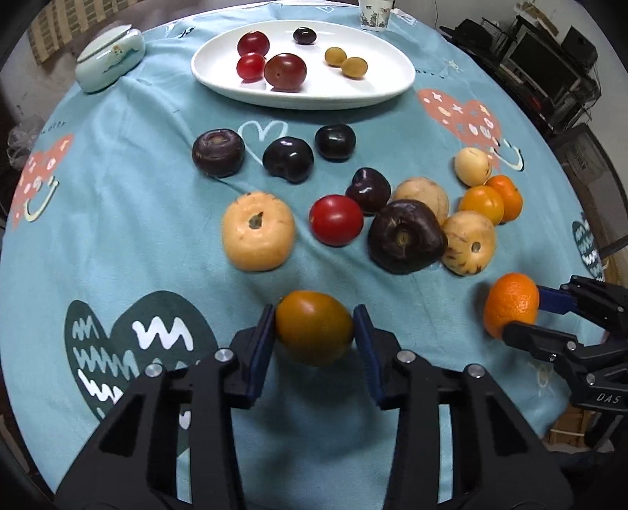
What's the distance from my viewpoint to point (183, 249) in inches? Return JSON. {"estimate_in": 5.5}
Can you see whether point (283, 362) or point (111, 197) is farther from the camera? Return JSON. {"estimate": "point (111, 197)"}
Estimate depth: point (163, 252). I need it in inches. Return JSON. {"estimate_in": 5.4}
Depth estimate for point (262, 277), please. I need it in inches. Return JSON. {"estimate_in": 5.6}
How far would I have to move to get from point (163, 252) to point (111, 197) in a straight line in inches? Return JSON. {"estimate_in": 3.3}
